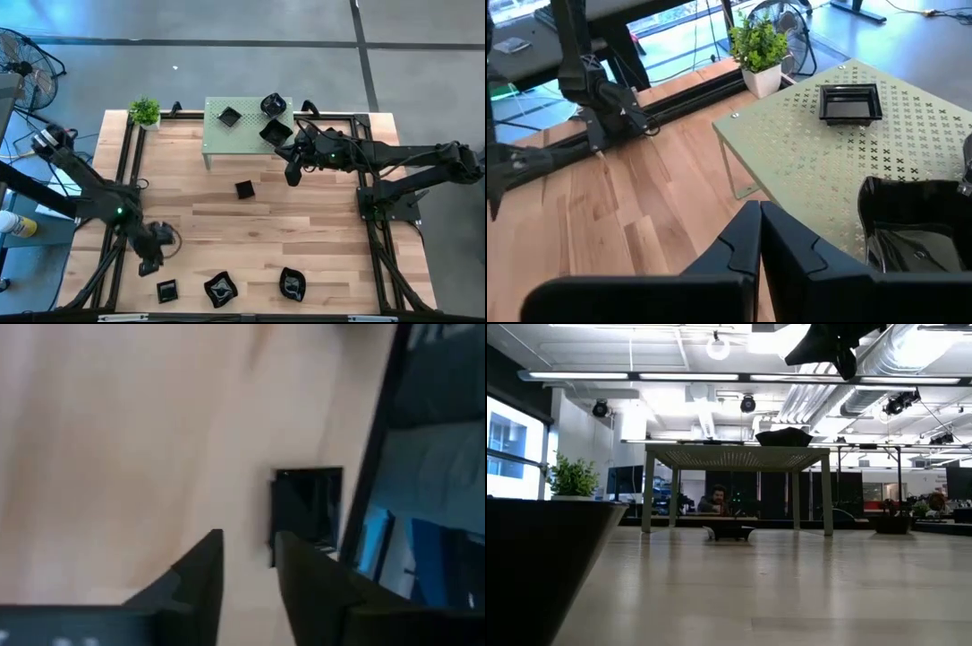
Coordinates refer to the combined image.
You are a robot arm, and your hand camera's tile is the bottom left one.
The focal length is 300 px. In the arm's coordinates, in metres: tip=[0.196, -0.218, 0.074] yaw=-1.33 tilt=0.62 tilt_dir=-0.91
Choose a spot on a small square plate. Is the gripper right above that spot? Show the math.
Small square plate: at (306, 505)
Going straight down, the gripper lands at: (176, 516)
Error right in the image ≈ 0.089 m
Error up in the image ≈ 0.000 m
Image right, in the arm's axes = (cos(yaw), sin(yaw)) = (cos(-1.33), sin(-1.33)) = (0.238, -0.971)
Image up, in the arm's axes = (-sin(yaw), cos(yaw)) = (0.971, 0.238)
Move = error right · image right + error up · image up = 0.089 · (0.238, -0.971) + 0.000 · (0.971, 0.238) = (0.021, -0.086) m
Goal = tip + move = (0.196, -0.218) + (0.021, -0.086) = (0.217, -0.304) m
Distance to move = √(0.021² + (-0.086)²) = 0.089 m
Lined up (within 0.02 m)? 0.089 ≥ 0.02, so no
